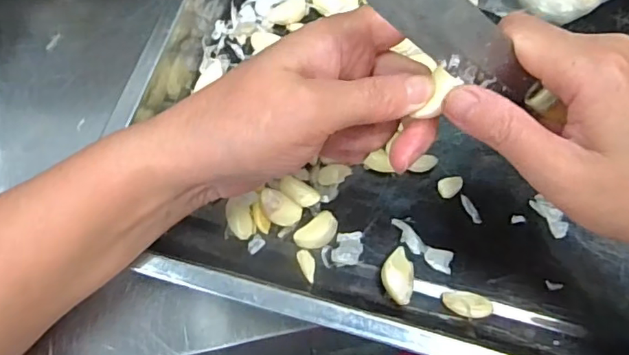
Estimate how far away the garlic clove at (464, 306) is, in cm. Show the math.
Edges: (441, 299), (493, 310)
True span: about 3.1 cm
Apparent span = sqrt((493 - 441)^2 + (310 - 299)^2) = 53 px
Focal length: about 530 px
Distance = focal length * true span / apparent span = 530 * 3.1 / 53 = 31.0 cm
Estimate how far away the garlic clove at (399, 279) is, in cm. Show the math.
Edges: (400, 246), (400, 305)
True span: about 3.5 cm
Apparent span = 305 - 246 = 59 px
Distance = focal length * true span / apparent span = 530 * 3.5 / 59 = 31.4 cm
